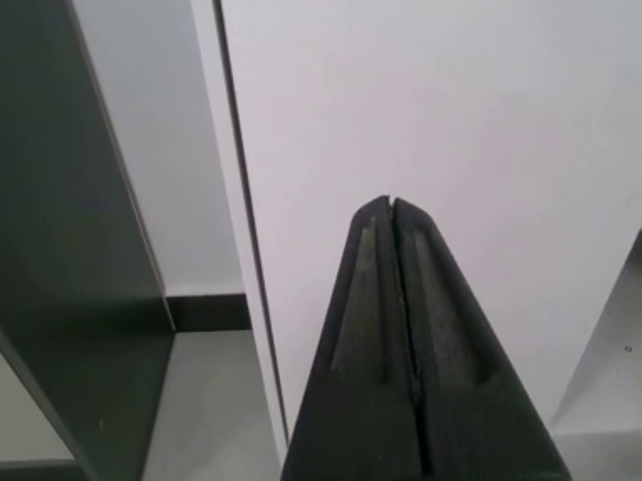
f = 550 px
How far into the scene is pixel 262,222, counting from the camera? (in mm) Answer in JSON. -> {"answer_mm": 323}
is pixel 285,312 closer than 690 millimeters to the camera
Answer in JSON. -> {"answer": true}
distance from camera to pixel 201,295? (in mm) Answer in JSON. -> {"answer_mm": 734}
